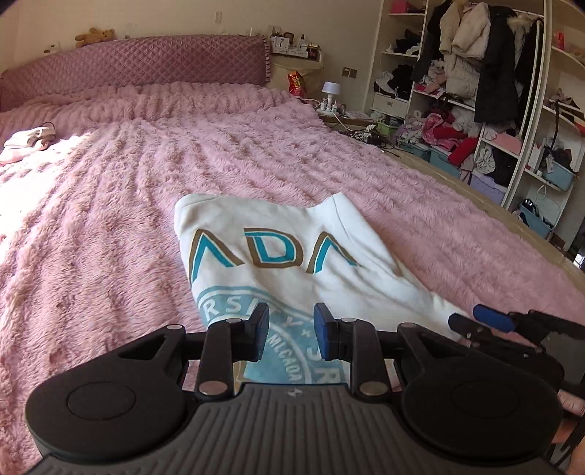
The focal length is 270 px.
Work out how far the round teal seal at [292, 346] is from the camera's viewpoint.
20.3 cm
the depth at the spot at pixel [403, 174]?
69.7 cm
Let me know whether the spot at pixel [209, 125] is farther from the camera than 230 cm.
no
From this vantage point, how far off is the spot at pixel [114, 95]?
118.4 cm
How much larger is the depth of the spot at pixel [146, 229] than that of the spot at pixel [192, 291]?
9.9 cm
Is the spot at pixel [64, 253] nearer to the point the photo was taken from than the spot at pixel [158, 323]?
no
